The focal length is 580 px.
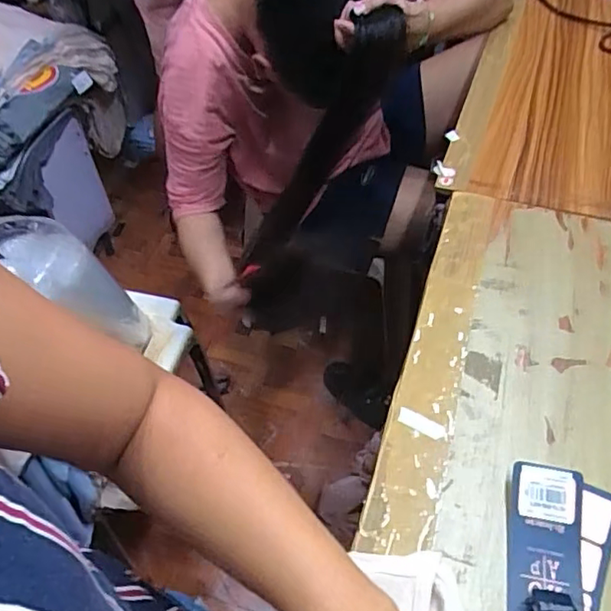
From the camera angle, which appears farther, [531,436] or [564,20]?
[564,20]

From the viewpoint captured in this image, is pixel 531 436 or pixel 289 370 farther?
pixel 289 370

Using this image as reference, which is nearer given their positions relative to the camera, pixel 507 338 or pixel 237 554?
pixel 237 554

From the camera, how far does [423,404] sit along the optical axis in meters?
0.435

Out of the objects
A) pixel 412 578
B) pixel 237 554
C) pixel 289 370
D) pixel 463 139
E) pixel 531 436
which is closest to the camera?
pixel 237 554

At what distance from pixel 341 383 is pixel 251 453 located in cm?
111.2

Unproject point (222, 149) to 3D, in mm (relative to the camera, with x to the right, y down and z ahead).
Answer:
(-131, -249, 932)

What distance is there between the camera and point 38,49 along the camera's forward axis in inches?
57.84

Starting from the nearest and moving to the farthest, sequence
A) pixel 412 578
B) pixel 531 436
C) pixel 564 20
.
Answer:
pixel 412 578, pixel 531 436, pixel 564 20

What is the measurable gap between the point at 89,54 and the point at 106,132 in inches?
10.91

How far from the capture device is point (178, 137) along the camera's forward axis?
0.922 meters

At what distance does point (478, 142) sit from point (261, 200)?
22.02 inches

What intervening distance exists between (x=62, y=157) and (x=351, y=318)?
2.896 feet

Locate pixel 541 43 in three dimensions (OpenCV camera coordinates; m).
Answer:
(0.332, -0.367, 0.801)

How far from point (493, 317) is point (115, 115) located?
1633 millimetres

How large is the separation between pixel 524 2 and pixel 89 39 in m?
1.136

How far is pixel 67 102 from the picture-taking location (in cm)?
148.5

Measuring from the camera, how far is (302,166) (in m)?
1.004

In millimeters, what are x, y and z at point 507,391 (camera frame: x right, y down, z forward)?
(154, 66, 434)

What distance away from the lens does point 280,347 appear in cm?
153.6

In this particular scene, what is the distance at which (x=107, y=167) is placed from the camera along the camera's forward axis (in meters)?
1.871

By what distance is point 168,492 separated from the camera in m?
0.302

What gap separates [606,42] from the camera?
0.801 m
